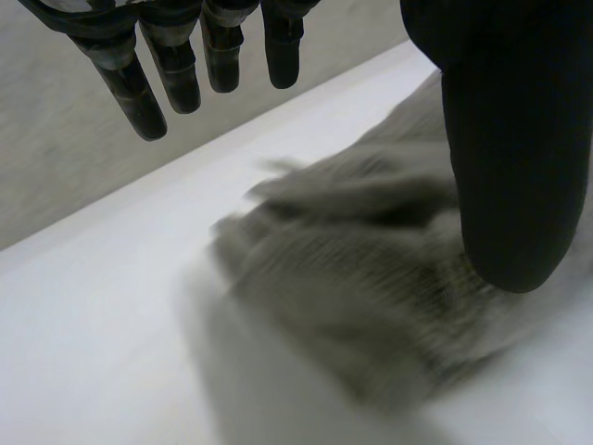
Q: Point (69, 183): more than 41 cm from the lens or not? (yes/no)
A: Yes.
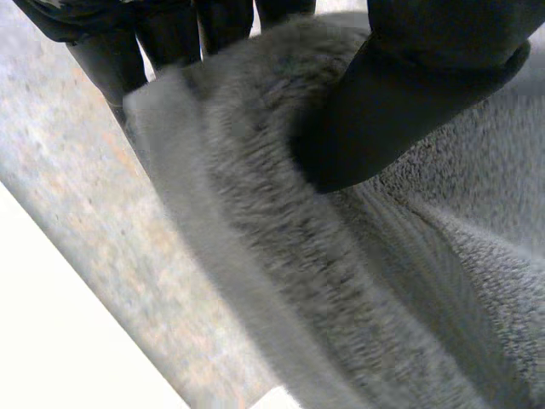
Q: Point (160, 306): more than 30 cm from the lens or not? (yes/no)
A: Yes.
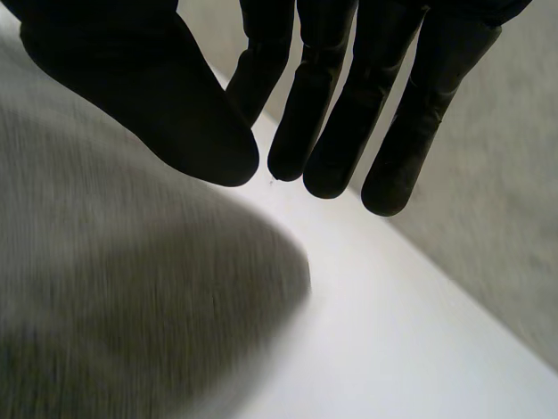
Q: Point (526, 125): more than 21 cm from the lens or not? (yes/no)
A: Yes.
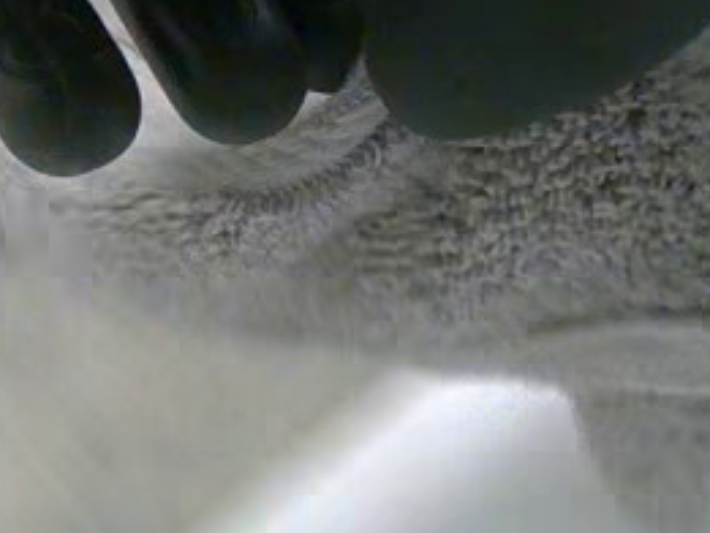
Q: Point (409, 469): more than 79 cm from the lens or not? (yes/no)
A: No.
